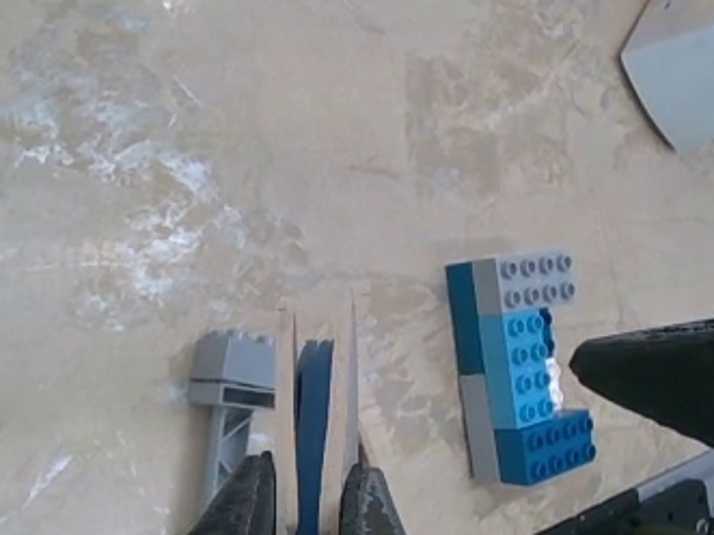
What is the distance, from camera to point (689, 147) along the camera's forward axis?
2.070 feet

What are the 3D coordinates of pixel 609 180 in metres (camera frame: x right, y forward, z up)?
(0.176, 0.591, 0.060)

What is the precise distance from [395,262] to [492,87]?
138 millimetres

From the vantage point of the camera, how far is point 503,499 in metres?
0.502

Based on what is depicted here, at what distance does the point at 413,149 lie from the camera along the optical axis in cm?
48.4

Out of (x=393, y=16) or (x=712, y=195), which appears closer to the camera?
(x=393, y=16)

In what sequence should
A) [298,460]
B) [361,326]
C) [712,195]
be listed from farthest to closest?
[712,195], [361,326], [298,460]

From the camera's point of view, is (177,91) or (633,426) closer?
(177,91)

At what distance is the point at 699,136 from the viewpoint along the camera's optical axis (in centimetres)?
62.0

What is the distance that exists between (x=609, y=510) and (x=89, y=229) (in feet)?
1.275

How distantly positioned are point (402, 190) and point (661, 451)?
294mm

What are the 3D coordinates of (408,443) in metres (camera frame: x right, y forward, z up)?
(0.029, 0.462, -0.098)

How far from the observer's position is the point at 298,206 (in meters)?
0.434

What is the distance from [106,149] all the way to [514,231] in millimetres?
260

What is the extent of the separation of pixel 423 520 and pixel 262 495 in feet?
1.198

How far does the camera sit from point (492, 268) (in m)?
0.463

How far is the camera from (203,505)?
1.242 ft

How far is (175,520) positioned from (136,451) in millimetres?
38

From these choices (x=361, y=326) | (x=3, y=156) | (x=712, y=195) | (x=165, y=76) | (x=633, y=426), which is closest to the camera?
(x=3, y=156)

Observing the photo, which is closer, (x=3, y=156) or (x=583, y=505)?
(x=3, y=156)

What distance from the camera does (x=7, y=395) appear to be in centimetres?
33.9

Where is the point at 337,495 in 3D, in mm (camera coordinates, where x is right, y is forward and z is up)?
(-3, 126, -35)

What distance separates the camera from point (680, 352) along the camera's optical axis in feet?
0.628
